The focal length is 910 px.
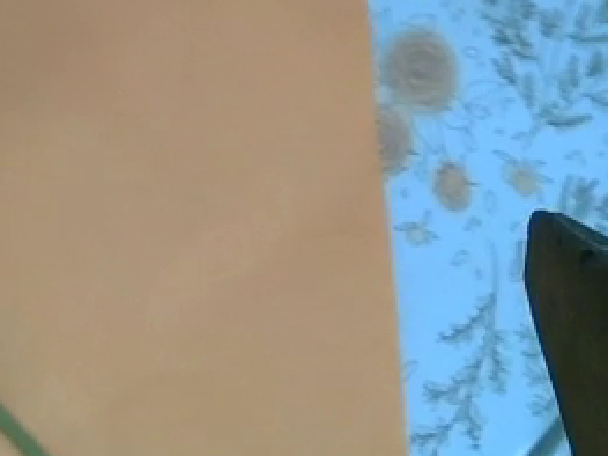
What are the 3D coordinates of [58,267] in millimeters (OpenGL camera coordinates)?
(-91, -14, -335)

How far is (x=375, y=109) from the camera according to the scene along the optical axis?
1.316ft

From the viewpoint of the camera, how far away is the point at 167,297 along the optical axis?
35.0cm

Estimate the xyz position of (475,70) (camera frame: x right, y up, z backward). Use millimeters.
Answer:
(80, 74, -426)

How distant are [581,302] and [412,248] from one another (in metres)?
0.271

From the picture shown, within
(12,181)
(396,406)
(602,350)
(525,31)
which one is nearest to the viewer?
(602,350)

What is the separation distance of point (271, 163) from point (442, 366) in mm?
112

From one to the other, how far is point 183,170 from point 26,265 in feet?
0.235

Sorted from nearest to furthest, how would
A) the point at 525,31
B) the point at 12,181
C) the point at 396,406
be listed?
the point at 12,181
the point at 396,406
the point at 525,31

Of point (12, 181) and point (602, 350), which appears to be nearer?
point (602, 350)

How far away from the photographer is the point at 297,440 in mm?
363

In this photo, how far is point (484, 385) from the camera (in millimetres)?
401

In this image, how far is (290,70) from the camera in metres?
0.387

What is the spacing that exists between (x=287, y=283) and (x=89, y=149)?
0.096 metres

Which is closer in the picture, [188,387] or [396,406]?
[188,387]

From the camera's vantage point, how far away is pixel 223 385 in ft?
1.162

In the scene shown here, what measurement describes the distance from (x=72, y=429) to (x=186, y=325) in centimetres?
5.6

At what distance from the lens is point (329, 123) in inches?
15.36

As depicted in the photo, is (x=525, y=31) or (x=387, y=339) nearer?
(x=387, y=339)

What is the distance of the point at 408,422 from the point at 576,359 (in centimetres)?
26.1

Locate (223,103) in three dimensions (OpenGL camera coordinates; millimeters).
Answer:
(-34, 52, -372)

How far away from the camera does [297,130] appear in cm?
38.4

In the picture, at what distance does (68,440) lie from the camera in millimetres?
328
